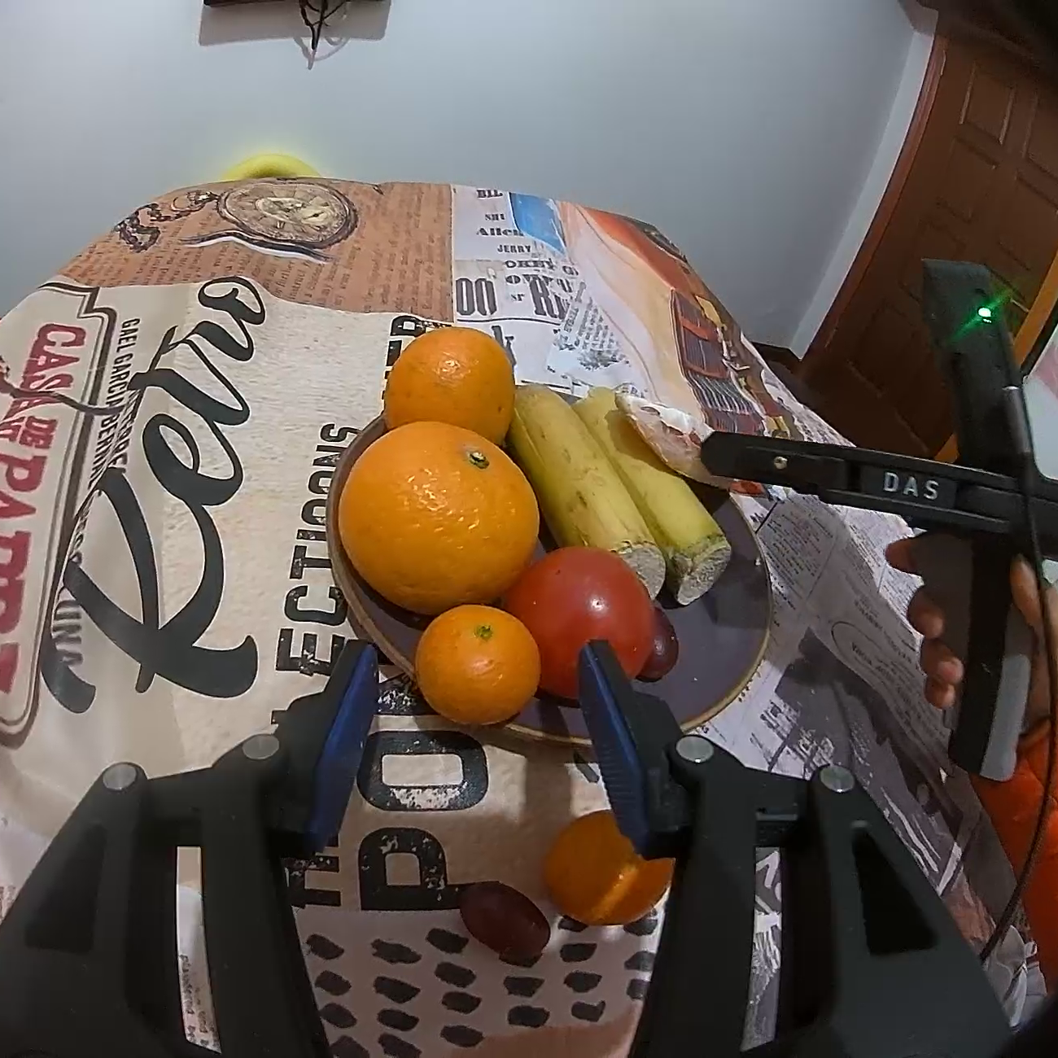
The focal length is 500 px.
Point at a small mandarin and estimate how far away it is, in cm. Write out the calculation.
Pixel: (477, 664)
Edge pixels: (413, 659), (541, 671)
Size in pixels = √((541 - 413)² + (671 - 659)²) = 129 px
True size ≈ 3.4 cm
Distance = focal length · true size / size in pixels = 500 · 3.4 / 129 = 13.2 cm
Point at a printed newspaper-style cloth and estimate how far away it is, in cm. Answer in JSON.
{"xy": [153, 487], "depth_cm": 18.3}
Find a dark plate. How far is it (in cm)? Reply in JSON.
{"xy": [714, 651], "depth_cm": 18.1}
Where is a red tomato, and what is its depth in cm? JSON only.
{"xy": [580, 618], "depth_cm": 14.1}
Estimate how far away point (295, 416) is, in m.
0.237
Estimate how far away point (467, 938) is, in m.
0.108
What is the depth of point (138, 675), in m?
0.138
